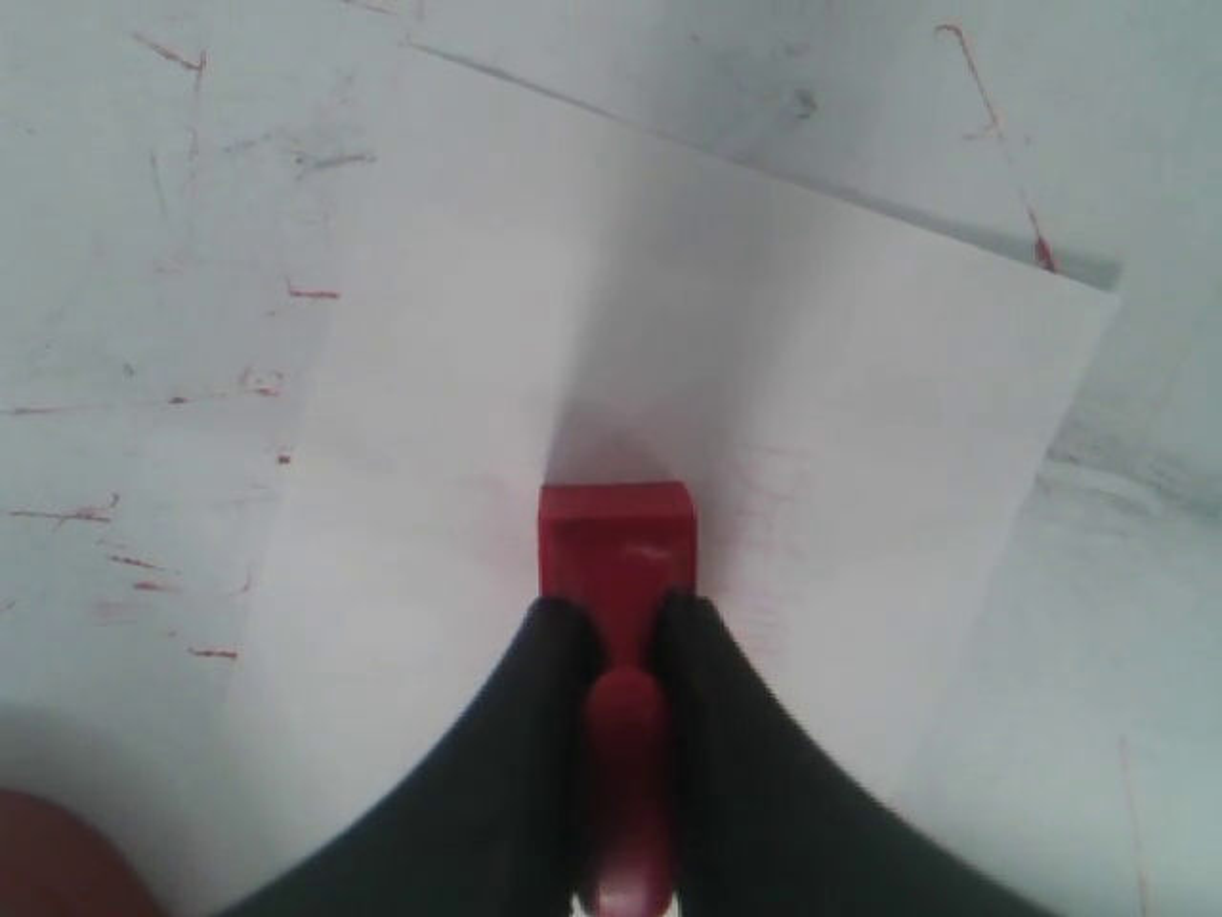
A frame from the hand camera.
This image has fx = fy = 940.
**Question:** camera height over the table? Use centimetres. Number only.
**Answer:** 13.3

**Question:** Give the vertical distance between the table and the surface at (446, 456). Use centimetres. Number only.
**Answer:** 0.0

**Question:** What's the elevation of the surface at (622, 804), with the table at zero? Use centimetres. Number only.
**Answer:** 4.5

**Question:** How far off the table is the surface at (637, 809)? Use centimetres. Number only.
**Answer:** 4.5

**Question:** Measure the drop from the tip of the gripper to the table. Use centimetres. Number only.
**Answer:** 2.4

